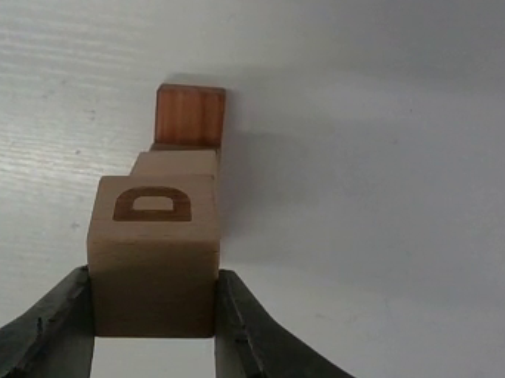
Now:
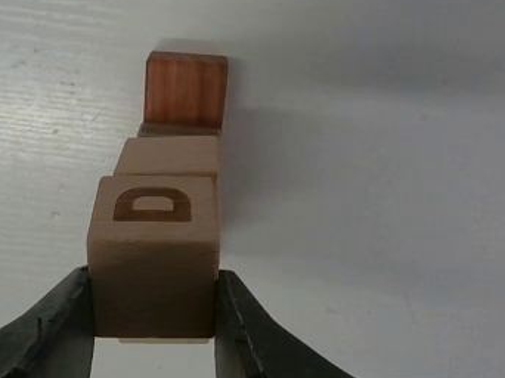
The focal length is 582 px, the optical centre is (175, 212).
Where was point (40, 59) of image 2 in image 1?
[67, 90]
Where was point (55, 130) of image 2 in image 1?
[77, 151]
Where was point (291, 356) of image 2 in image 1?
on the gripper
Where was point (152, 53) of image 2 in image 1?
[162, 85]
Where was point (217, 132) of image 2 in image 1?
[217, 150]
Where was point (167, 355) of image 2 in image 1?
[172, 357]
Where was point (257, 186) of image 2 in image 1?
[252, 201]
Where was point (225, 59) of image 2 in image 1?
[223, 90]
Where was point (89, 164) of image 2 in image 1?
hidden
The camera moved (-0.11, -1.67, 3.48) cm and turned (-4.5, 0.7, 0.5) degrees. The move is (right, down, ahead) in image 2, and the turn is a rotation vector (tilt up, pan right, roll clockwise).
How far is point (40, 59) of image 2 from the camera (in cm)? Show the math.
Match in image 1: (67, 90)
Lens distortion: small
With the camera's turn undone = (67, 90) rotated by (4.5, -0.7, -0.5) degrees = (56, 42)
Parallax in y = 42 - 59 = -17 px
Pixels from centre = 42 - 212 = -170 px
Depth = (focal length × move down - pixels from centre × move ahead) / parallax = (582 × (-1.67) - (-170) × 3.48) / (-17) = (-971.94 - (-591.6)) / (-17) = -380.34 / (-17) = 22.4 cm
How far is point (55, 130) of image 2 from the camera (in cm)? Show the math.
Match in image 1: (77, 151)
Lens distortion: small
With the camera's turn undone = (77, 151) rotated by (4.5, -0.7, -0.5) degrees = (68, 105)
Parallax in y = 105 - 130 = -25 px
Pixels from centre = 105 - 212 = -107 px
Depth = (focal length × move down - pixels from centre × move ahead) / parallax = (582 × (-1.67) - (-107) × 3.48) / (-25) = (-971.94 - (-372.36)) / (-25) = -599.58 / (-25) = 24.0 cm
